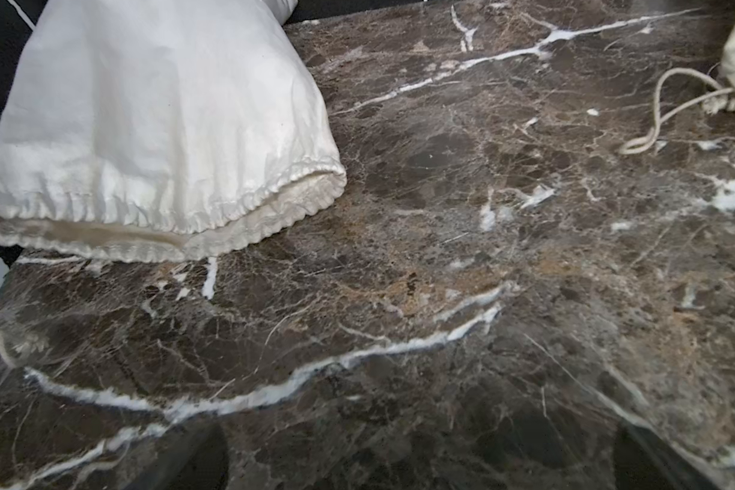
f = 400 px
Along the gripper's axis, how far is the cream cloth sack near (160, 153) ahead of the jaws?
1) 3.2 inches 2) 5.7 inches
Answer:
2)
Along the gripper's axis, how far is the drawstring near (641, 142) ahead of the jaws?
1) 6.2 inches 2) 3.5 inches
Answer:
1)
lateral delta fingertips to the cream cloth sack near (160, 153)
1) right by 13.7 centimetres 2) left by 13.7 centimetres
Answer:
2)
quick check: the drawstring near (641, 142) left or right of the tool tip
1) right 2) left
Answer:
1)
